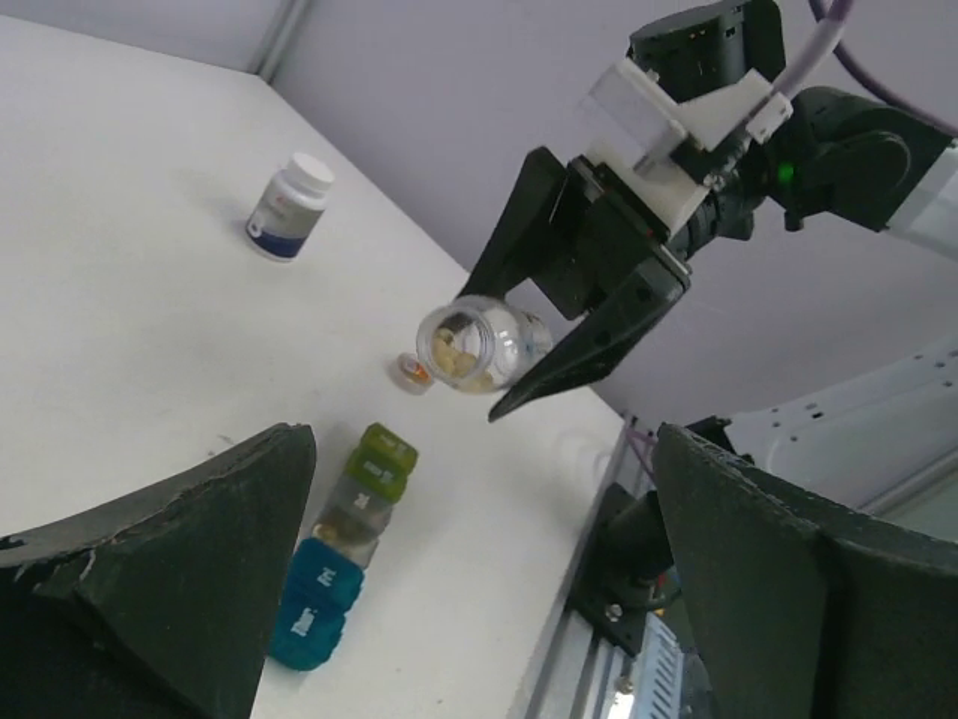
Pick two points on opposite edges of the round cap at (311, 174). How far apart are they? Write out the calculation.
True size ~ 3.6 cm
Edge pixels: (290, 163), (331, 184)
Size in pixels = sqrt((331 - 290)**2 + (184 - 163)**2) = 46 px
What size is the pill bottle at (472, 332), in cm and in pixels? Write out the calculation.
True size ~ 5.1 cm
Edge pixels: (448, 305), (515, 380)
Size in pixels = sqrt((515 - 448)**2 + (380 - 305)**2) = 101 px
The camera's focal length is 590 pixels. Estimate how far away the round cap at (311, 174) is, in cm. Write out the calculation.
Depth = focal length * true size / size in pixels = 590 * 3.6 / 46 = 46.2 cm
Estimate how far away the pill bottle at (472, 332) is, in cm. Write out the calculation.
Depth = focal length * true size / size in pixels = 590 * 5.1 / 101 = 29.8 cm
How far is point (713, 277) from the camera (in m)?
0.729
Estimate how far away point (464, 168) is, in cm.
80.4
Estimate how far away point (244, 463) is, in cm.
11.2
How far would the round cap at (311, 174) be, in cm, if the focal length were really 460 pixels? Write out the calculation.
Depth = focal length * true size / size in pixels = 460 * 3.6 / 46 = 36.0 cm
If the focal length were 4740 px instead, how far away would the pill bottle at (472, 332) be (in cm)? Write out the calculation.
Depth = focal length * true size / size in pixels = 4740 * 5.1 / 101 = 239.3 cm
